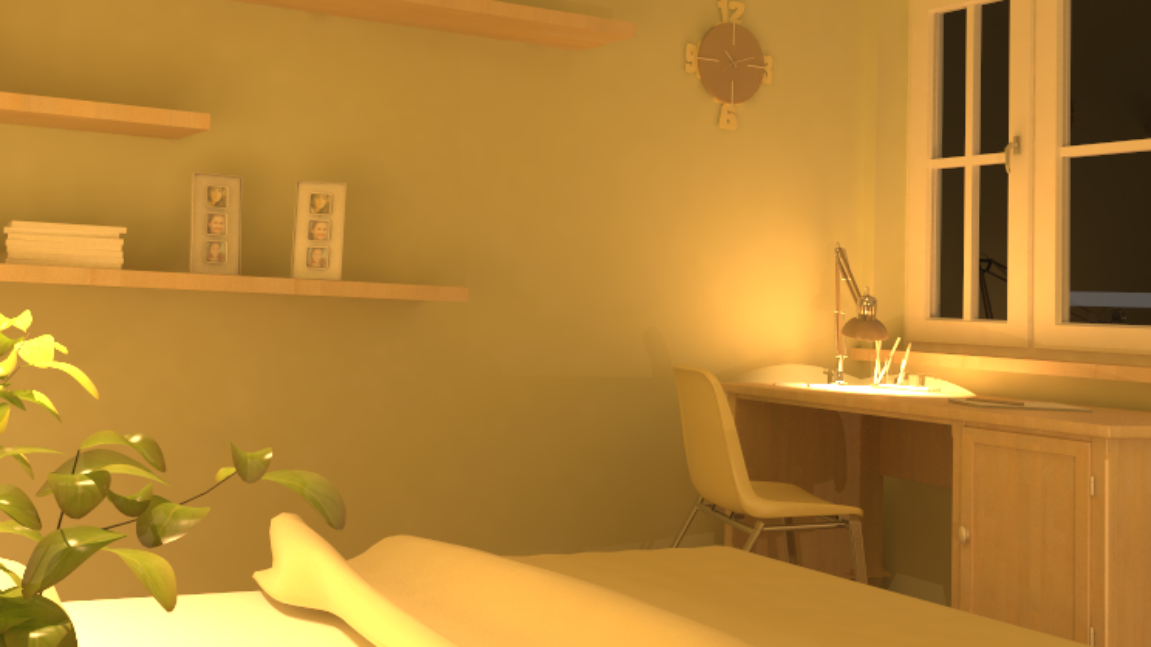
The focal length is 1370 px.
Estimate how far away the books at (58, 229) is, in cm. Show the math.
Opposite edges: (4, 228), (127, 229)
Physical size ≈ 30.5 cm
Apparent size = √((127 − 4)² + (229 − 228)²) = 123 px
Distance from the camera = focal length × physical size / apparent size = 1370 × 30.5 / 123 = 339.7 cm
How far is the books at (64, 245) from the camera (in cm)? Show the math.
Opposite edges: (6, 245), (123, 245)
Physical size ≈ 29.0 cm
Apparent size = 123 − 6 = 117 px
Distance from the camera = focal length × physical size / apparent size = 1370 × 29.0 / 117 = 339.6 cm
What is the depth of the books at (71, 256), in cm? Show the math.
Opposite edges: (6, 252), (123, 257)
Physical size ≈ 29.1 cm
Apparent size = √((123 − 6)² + (257 − 252)²) = 117 px
Distance from the camera = focal length × physical size / apparent size = 1370 × 29.1 / 117 = 340.7 cm
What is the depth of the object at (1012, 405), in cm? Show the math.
Opposite edges: (949, 399), (1091, 410)
Physical size ≈ 38.5 cm
Apparent size = √((1091 − 949)² + (410 − 399)²) = 142 px
Distance from the camera = focal length × physical size / apparent size = 1370 × 38.5 / 142 = 371.4 cm
